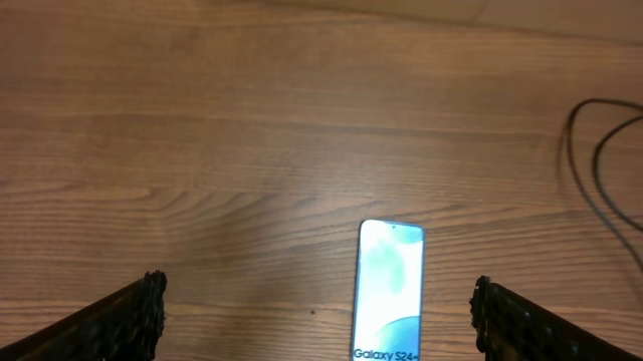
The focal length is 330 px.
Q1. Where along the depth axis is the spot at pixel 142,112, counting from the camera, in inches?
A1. It's 14.9in away.

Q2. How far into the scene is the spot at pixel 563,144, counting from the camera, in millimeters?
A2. Looks like 433mm.

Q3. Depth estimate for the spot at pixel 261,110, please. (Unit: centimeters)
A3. Estimated at 39.6cm.

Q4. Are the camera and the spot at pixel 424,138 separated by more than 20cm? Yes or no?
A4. yes

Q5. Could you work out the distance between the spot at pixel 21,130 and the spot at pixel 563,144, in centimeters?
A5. Roughly 66.2cm.

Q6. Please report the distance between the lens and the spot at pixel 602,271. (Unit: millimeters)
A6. About 404mm from the camera.

